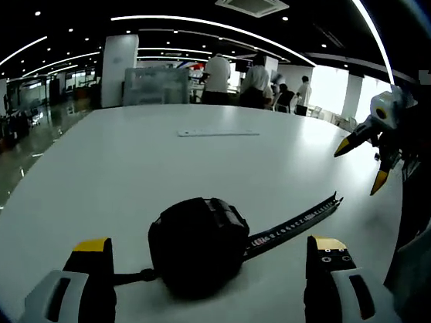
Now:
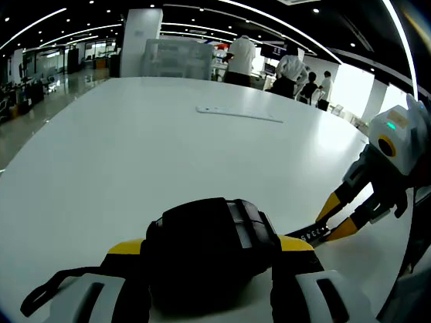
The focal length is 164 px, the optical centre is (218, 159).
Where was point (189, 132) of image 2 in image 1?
[176, 155]
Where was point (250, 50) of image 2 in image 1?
[225, 67]
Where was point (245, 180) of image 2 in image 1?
[232, 191]
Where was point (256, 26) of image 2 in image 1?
[229, 42]
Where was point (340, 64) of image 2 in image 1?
[314, 66]
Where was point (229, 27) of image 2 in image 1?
[203, 46]
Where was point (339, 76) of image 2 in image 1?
[314, 79]
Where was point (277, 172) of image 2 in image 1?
[262, 179]
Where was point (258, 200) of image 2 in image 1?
[246, 206]
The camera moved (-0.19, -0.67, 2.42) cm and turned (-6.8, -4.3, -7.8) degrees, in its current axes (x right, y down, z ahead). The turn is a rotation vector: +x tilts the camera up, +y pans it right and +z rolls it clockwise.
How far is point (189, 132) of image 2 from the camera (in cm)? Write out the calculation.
Same point in image 1: (176, 155)
Lens distortion: small
With the camera's turn undone = (176, 155) rotated by (6.8, 4.3, 7.8) degrees = (191, 131)
Parallax in x = 191 - 189 = 2 px, too small to triangulate
Estimated depth ≈ 31.2 cm
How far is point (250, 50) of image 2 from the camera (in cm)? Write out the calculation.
Same point in image 1: (225, 67)
Lens distortion: too large to triangulate
Estimated depth ≈ 228.9 cm
